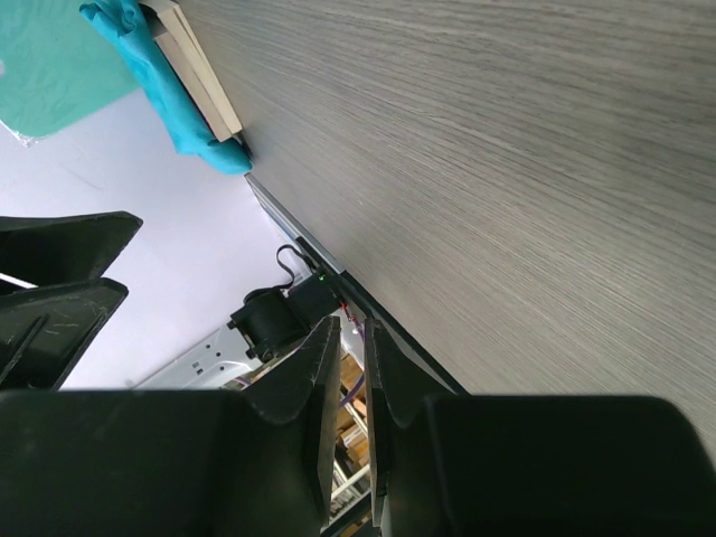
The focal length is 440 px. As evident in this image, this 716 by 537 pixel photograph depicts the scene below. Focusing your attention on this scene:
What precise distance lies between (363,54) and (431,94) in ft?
0.147

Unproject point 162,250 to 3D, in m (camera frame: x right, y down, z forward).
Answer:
(-0.363, -0.033, 0.805)

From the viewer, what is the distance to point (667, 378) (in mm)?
150

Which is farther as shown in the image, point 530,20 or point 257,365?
point 257,365

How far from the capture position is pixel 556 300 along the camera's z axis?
0.179 m

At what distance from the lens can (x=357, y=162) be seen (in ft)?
0.904

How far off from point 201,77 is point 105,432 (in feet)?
1.706

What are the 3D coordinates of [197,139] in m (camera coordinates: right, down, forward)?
(-0.197, -0.156, 0.529)

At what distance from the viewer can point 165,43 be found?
44.3 centimetres

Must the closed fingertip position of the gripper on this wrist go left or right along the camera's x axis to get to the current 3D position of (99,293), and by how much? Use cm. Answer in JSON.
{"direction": "left", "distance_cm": 12.1}

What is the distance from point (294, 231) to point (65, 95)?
363 mm

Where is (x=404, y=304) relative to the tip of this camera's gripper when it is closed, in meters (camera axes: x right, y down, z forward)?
(0.043, 0.015, 0.244)

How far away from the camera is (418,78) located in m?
0.167

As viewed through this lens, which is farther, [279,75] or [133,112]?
[133,112]

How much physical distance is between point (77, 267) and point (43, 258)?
18 mm

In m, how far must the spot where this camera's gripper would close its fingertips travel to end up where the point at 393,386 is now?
0.066

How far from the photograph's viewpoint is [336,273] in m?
0.573

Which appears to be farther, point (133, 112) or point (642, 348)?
point (133, 112)

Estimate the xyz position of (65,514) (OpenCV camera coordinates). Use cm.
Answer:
(-2.0, 1.7, 3.0)

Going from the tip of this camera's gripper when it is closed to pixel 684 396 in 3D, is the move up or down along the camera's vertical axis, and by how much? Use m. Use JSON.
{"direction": "down", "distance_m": 0.026}

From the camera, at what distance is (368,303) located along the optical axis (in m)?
0.508

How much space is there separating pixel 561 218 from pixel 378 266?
0.249 m

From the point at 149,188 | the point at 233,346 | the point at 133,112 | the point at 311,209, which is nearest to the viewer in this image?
the point at 311,209

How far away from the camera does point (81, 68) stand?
58.7cm

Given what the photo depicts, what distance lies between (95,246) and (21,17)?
0.479 metres

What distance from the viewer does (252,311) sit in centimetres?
57.2

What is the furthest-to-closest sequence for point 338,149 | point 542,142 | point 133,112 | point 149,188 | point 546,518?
point 149,188
point 133,112
point 338,149
point 542,142
point 546,518
